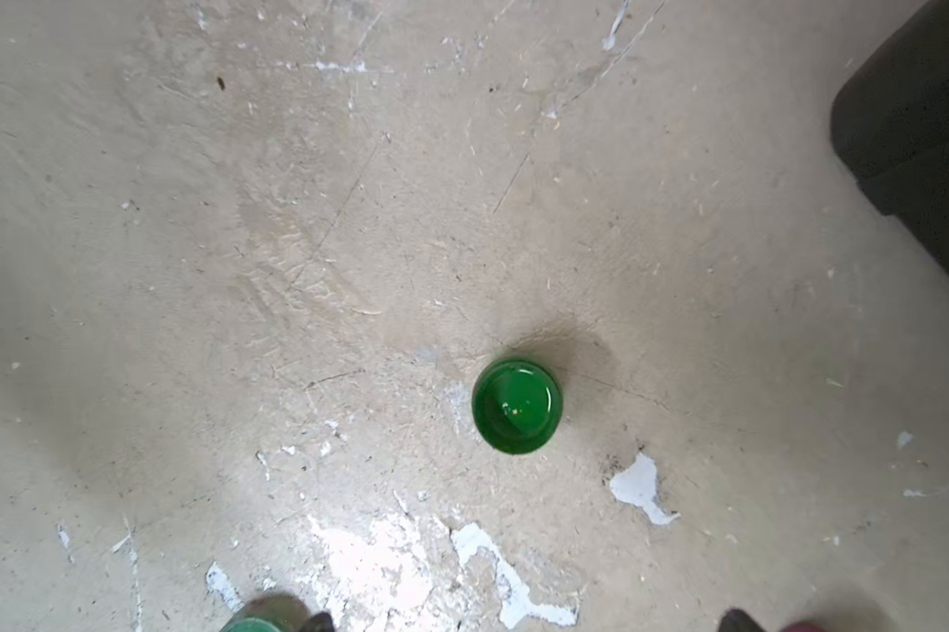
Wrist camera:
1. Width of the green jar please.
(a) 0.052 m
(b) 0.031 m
b
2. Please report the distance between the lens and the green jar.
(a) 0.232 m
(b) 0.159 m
b
